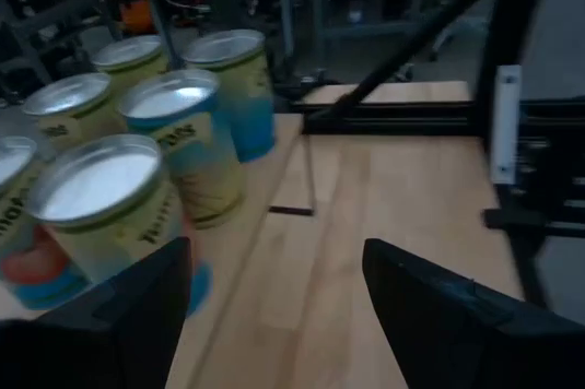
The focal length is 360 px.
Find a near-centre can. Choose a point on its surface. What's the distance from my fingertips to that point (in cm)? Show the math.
Where the fingertips would meet: at (283, 257), depth ≈ 11.0 cm
Near-centre can: at (103, 196), depth ≈ 16.5 cm
Ahead = object depth - fingertip depth = 16.5 - 11.0 = 5.5 cm
Right of the fingertips ≈ -7.9 cm
Down from the fingertips ≈ -1.9 cm
Straight-line distance = √(ahead² + right² + down²) = √(5.5² + (-7.9)² + (-1.9)²) = 9.8 cm
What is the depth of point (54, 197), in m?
0.17
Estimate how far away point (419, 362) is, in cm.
7.9
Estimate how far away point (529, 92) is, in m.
2.03
